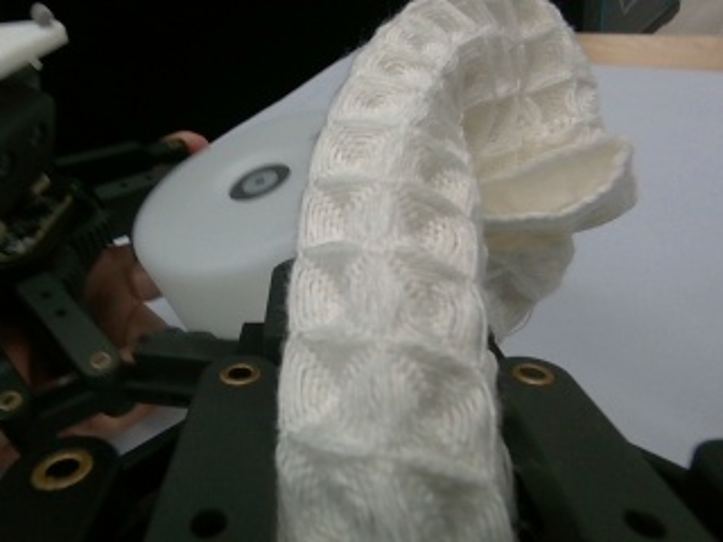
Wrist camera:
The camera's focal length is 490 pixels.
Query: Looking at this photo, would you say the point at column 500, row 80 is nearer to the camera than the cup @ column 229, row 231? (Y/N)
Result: Y
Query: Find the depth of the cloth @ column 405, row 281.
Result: Looks like 6.8 cm.
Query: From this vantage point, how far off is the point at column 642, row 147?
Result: About 31.5 cm from the camera.
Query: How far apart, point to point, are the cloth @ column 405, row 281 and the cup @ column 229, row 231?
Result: Close to 8.9 cm.
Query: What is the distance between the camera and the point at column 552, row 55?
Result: Depth: 10.5 cm.
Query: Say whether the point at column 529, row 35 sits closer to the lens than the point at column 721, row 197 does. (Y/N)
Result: Y
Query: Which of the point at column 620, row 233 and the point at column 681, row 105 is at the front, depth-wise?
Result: The point at column 620, row 233, by the look of it.
